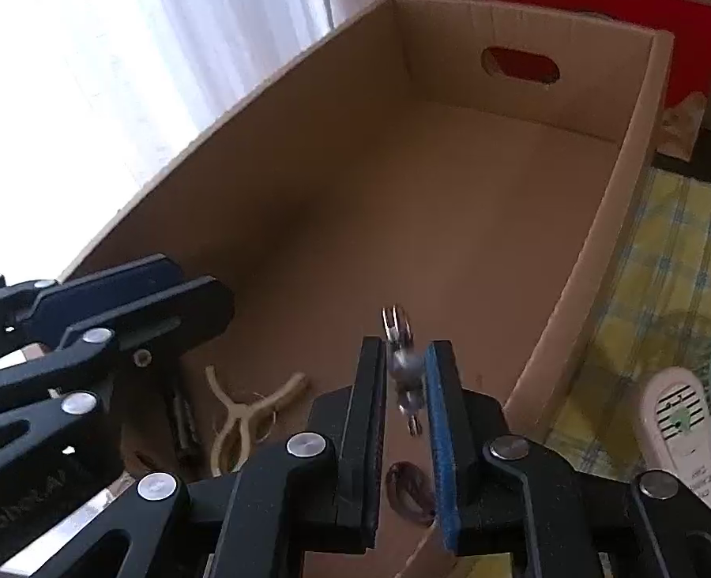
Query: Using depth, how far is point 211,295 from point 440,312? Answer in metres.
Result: My estimate is 0.183 metres.
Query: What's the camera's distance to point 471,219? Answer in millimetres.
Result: Estimated at 333 millimetres.
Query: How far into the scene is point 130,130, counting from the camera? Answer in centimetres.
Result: The camera is 36.4 centimetres from point 130,130.
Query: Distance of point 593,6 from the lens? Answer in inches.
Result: 17.5 inches.
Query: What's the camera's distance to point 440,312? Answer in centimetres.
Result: Estimated at 29.5 centimetres.
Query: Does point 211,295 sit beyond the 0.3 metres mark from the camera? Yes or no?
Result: No.
